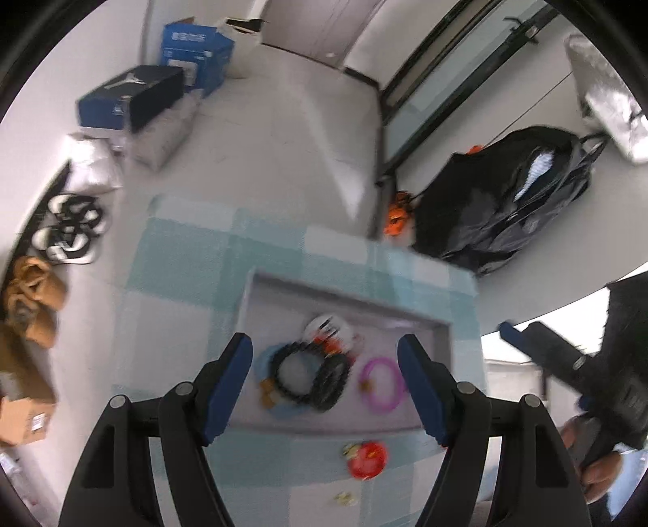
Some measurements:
Which is more close to camera, the red round ornament at 367,460 or the black bag at 506,199?
The red round ornament.
I need to know which of the shallow white tray at 259,292 and the white round badge at 326,326 is farther from the camera.
The white round badge.
depth from camera for the checked cloth at 182,264
7.2 in.
Identify the one closer to the camera: the surface at 507,384 or the surface at 235,309.
The surface at 235,309.
Would you say the surface at 412,279 sits under 30 in away from the camera? Yes or no?
Yes.
how far the black bag at 506,199 from the white round badge at 326,326
13.8 in.
